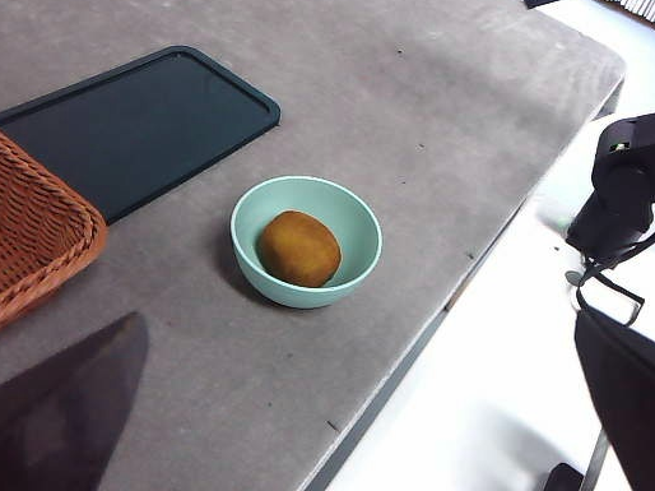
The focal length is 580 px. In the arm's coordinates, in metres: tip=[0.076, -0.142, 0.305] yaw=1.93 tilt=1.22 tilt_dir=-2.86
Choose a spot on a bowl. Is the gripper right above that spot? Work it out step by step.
Bowl: pixel (330, 203)
Going straight down, the gripper lands: below the picture
Error right in the picture: about 0.022 m
Error up in the picture: about 0.298 m
Picture right, in the arm's axes = (cos(yaw), sin(yaw)) = (cos(1.93), sin(1.93)) = (-0.352, 0.936)
Picture up, in the arm's axes = (-sin(yaw), cos(yaw)) = (-0.936, -0.352)
Move = error right * picture right + error up * picture up = 0.022 * (-0.352, 0.936) + 0.298 * (-0.936, -0.352) = (-0.287, -0.084) m
Target = tip + move = (0.076, -0.142) + (-0.287, -0.084) = (-0.211, -0.226) m
Length of the move = sqrt((-0.287)^2 + (-0.084)^2) = 0.299 m
Lined up (within 0.02 m)? 0.299 >= 0.02, so no
